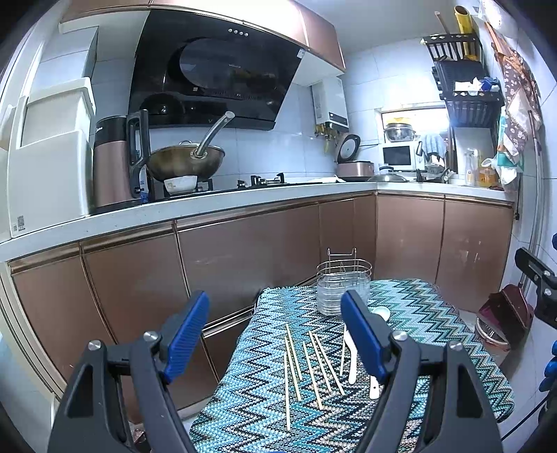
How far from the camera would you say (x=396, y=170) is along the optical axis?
151.1cm

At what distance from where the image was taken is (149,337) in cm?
7.3

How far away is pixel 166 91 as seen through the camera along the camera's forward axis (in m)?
0.712

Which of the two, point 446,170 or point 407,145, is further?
point 407,145

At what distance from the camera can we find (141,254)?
1.467 ft

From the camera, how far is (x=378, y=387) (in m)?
0.278

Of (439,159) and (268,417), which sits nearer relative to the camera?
(268,417)

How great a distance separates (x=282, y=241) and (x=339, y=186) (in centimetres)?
39.5

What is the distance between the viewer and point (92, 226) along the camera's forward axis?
351mm

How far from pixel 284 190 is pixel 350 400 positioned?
24.61 inches

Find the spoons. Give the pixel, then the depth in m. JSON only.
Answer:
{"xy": [353, 362], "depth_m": 0.359}

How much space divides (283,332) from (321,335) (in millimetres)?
96

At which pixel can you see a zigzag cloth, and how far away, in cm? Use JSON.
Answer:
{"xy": [434, 334], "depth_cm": 36.8}

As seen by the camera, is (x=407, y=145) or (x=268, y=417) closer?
(x=268, y=417)

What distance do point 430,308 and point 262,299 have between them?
0.523 m

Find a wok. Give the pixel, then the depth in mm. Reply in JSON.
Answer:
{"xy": [185, 160], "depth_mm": 643}

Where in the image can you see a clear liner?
[343, 288]

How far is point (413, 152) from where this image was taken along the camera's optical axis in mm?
1345

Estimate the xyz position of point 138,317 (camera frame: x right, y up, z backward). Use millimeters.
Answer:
(-362, -219, -447)

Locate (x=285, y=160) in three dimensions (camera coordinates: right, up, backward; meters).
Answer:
(0.074, 0.516, -1.440)

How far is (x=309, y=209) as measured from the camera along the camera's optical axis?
0.815 metres
